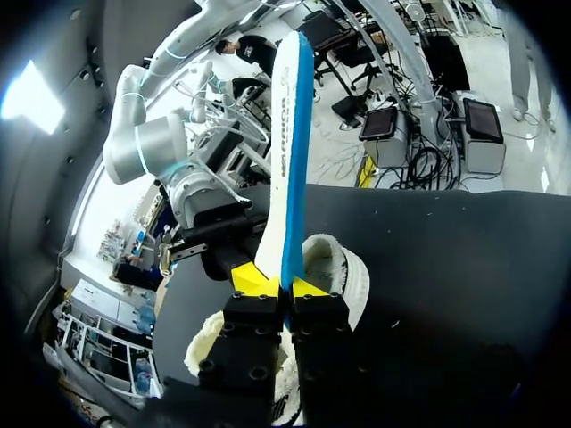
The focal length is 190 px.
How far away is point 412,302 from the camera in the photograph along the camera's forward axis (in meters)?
0.120

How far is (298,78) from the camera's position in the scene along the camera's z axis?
0.079 meters

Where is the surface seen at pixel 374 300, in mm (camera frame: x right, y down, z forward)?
(79, 82, 145)

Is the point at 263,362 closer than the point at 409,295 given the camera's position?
Yes

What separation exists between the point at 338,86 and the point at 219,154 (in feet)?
6.895

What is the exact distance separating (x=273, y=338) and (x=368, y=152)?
1030 millimetres

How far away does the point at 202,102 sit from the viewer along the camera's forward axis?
1088mm

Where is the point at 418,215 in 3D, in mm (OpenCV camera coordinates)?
(130, 5, 154)

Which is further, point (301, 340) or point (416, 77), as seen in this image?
point (416, 77)

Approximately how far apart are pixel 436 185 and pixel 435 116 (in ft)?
1.155

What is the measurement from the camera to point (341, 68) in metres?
2.289

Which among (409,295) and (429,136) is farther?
(429,136)

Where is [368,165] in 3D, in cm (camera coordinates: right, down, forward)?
(54.7, -29.9, 116.1)

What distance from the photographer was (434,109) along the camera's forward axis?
0.608 m

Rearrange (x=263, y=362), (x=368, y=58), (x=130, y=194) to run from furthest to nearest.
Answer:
(x=130, y=194)
(x=368, y=58)
(x=263, y=362)

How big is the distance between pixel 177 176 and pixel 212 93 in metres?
1.570

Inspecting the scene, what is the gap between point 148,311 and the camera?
2252 millimetres

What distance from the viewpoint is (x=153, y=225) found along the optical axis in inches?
132.40

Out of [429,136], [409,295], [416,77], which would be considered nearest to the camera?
[409,295]

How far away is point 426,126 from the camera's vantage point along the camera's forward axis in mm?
720

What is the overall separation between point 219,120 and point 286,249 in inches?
81.51

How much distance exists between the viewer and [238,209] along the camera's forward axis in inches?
8.89

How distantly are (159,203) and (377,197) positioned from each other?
13.867 ft
